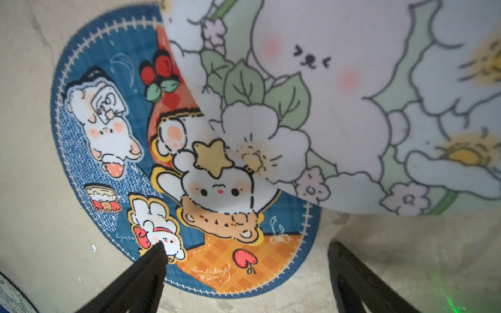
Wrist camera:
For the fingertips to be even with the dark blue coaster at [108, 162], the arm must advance 0.04 m.
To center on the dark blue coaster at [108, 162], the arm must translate left.
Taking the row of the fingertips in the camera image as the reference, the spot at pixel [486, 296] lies below it.
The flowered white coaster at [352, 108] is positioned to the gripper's right.
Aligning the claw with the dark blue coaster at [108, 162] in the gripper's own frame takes 0.09 m to the left and 0.03 m up.
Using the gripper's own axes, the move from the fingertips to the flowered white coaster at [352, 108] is 0.04 m to the right, 0.07 m up and 0.01 m forward.
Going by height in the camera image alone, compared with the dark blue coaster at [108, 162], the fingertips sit lower.
